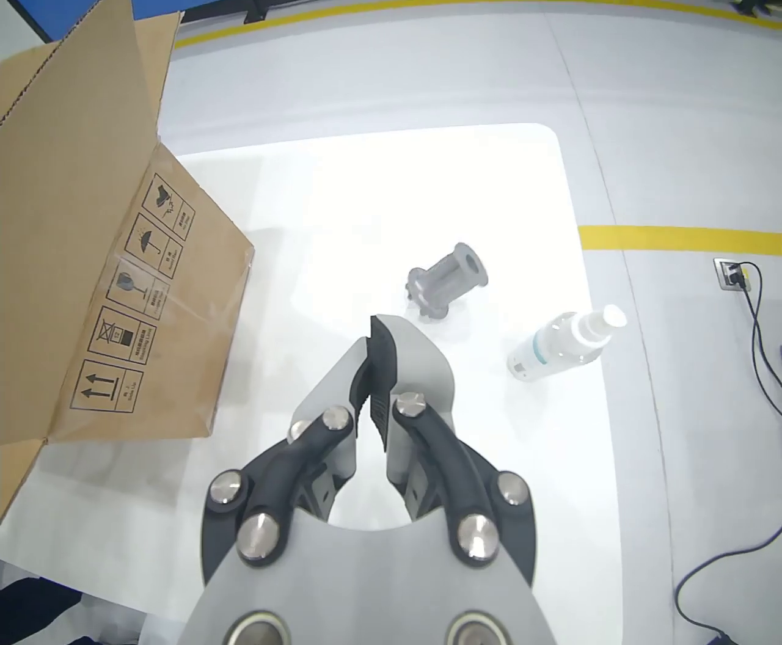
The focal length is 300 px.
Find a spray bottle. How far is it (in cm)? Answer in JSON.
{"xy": [563, 346], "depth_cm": 20.1}
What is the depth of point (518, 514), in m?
0.07
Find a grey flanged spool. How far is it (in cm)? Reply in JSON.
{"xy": [447, 285], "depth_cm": 27.3}
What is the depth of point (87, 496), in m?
0.32
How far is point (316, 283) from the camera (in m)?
0.35
